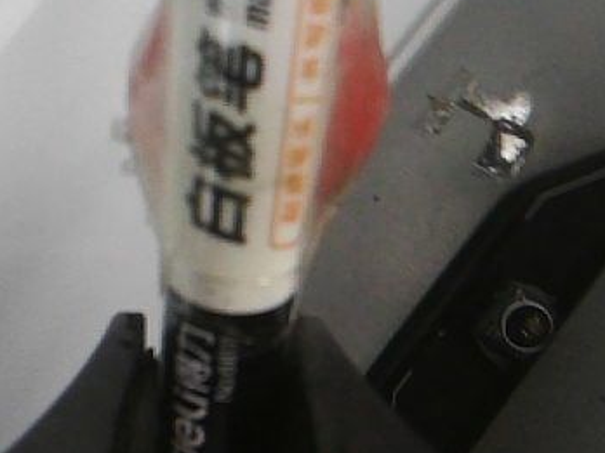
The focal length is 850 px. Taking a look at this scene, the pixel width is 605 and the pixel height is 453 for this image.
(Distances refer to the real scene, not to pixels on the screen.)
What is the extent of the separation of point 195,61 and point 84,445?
0.039m

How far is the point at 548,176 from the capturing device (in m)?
1.049

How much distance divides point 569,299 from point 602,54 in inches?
14.04

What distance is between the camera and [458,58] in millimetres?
1074

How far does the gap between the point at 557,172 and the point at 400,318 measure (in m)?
0.254

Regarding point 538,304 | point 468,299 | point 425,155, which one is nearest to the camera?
point 538,304

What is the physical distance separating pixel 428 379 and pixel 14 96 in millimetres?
765

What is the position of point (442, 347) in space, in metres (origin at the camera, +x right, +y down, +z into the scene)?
(0.149, 0.130, 0.946)

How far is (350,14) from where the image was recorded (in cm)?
8.3

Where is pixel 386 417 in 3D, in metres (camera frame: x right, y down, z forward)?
(0.009, 0.020, 0.094)

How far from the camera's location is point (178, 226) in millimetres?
90

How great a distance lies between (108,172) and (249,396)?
19.6 centimetres

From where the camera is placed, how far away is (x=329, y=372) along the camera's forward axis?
10.2 centimetres

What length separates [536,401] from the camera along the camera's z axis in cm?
82.2

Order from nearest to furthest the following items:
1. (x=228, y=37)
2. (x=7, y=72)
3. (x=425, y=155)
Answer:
(x=228, y=37) < (x=7, y=72) < (x=425, y=155)

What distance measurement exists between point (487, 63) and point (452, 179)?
0.151 m

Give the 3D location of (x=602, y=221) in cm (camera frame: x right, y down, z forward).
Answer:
(30.9, -0.7, 92.4)

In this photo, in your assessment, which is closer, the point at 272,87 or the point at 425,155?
the point at 272,87

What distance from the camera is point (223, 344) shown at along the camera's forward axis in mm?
96

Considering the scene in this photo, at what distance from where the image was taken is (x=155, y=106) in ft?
0.286

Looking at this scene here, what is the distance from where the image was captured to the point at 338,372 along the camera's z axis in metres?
0.102

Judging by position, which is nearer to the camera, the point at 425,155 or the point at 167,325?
the point at 167,325
